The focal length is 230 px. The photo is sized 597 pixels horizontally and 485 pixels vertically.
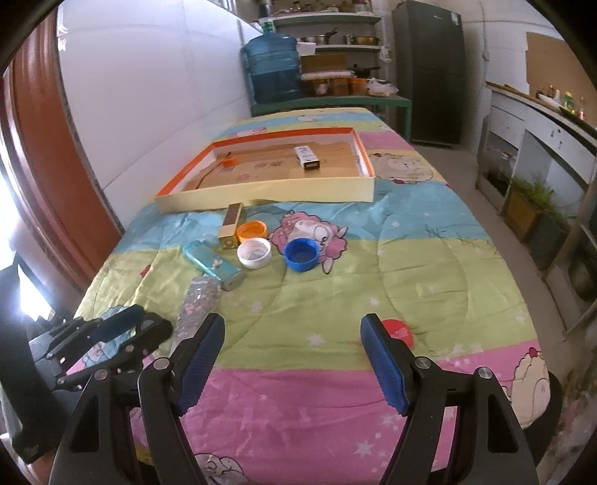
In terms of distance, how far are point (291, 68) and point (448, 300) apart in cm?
119.8

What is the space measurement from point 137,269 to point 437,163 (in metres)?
1.951

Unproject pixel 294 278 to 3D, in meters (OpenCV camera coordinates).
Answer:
(0.000, 0.019, 0.192)

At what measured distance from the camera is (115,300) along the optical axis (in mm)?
196

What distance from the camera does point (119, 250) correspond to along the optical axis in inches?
10.41

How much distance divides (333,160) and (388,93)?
37.18 inches

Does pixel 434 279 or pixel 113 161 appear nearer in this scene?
pixel 434 279

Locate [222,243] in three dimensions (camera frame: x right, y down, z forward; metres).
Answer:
(-0.073, -0.012, 0.227)

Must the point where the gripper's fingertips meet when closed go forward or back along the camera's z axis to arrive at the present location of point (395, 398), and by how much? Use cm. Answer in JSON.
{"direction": "back", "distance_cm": 6.5}

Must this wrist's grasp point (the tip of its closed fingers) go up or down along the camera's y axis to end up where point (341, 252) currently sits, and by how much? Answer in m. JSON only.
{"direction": "up", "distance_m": 0.039}

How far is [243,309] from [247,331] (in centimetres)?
2.1

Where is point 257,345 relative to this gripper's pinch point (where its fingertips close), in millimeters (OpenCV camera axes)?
(-27, 28, 25)

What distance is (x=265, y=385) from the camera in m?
0.132

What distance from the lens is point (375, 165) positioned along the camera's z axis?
0.329 meters

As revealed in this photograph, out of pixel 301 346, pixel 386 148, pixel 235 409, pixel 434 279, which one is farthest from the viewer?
pixel 386 148

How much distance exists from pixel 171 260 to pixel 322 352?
186mm

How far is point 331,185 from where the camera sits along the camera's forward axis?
247mm

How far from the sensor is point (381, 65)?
4.819ft

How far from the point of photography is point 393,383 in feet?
0.223

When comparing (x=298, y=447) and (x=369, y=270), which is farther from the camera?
(x=369, y=270)

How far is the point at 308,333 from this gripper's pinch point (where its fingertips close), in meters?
0.034

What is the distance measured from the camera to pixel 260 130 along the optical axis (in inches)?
22.68

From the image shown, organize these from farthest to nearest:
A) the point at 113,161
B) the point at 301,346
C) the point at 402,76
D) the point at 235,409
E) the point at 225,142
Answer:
the point at 402,76 → the point at 225,142 → the point at 113,161 → the point at 301,346 → the point at 235,409

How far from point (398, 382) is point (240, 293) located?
0.148 m

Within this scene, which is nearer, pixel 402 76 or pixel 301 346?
pixel 301 346

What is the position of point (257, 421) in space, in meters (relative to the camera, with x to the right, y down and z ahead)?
(-0.023, 0.102, 0.114)

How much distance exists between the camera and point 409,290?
0.550 feet
